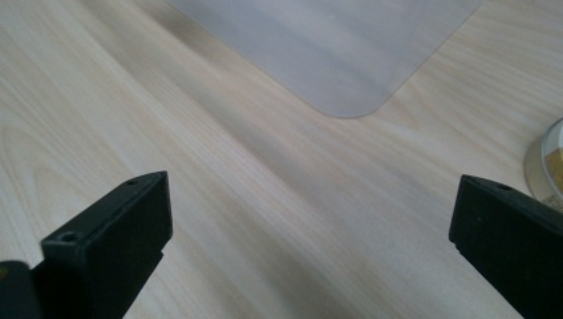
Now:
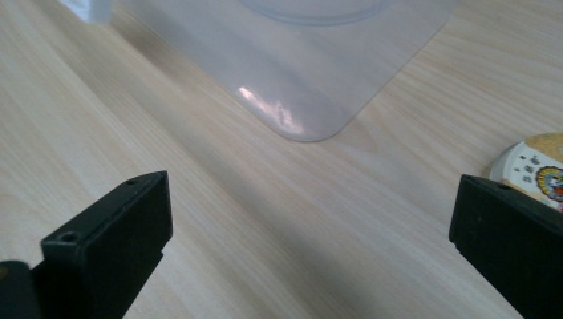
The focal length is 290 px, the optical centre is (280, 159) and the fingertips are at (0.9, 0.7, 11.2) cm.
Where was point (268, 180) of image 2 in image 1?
[309, 154]
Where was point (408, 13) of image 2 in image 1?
out of view
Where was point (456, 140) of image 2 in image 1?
[498, 116]
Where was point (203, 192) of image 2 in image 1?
[243, 166]
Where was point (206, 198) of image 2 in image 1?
[246, 172]
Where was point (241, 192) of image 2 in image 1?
[281, 166]
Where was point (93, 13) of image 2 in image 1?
out of view
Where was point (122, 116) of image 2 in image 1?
[158, 94]
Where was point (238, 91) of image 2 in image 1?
[274, 71]
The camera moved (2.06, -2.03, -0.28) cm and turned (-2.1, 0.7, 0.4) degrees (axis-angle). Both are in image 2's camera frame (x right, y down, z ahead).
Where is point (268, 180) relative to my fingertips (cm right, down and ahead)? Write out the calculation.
Match in image 1: (309, 154)
Lens distortion: small
With the camera's turn undone = (309, 154) rotated by (2.1, -0.7, -0.4) degrees = (305, 143)
Shift in x = 305 - 268 = 37 px
Pixels from centre = 305 - 280 = 25 px
Depth = (focal length × move right - pixels from centre × move ahead) / shift = (290 × 2.06 - 25 × (-0.28)) / 37 = (597.4 - (-7)) / 37 = 604.4 / 37 = 16.3 cm
Right of the camera = (x - centre x) × depth / focal length = (268 - 280) × 16.3 / 290 = -0.7 cm
Down from the camera = (y - centre y) × depth / focal length = (180 - 159) × 16.3 / 290 = 1.2 cm
From the fingertips = (right, down, depth) - fingertips = (-0.7, 1.2, 16.3) - (0.9, 0.7, 11.2) = (-1.6, 0.5, 5.1) cm
Between the fingers? no
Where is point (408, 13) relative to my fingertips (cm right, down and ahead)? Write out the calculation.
Match in image 1: out of view, so can't triangulate
Estimated depth ≈ 21.7 cm
Right of the camera = (x - centre x) × depth / focal length = (408 - 280) × 21.7 / 290 = 9.6 cm
Down from the camera = (y - centre y) × depth / focal length = (13 - 159) × 21.7 / 290 = -10.9 cm
From the fingertips = (right, down, depth) - fingertips = (9.6, -10.9, 21.7) - (0.9, 0.7, 11.2) = (8.7, -11.6, 10.5) cm
Between the fingers? no
